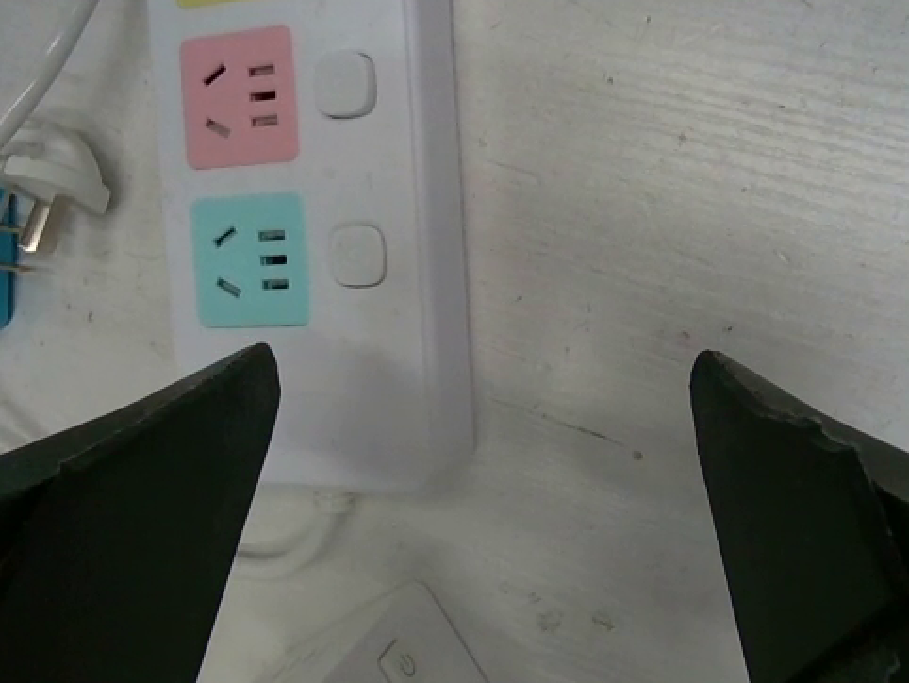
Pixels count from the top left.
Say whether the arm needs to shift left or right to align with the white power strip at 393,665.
Left.
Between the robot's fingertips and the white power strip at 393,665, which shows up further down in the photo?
The white power strip at 393,665.
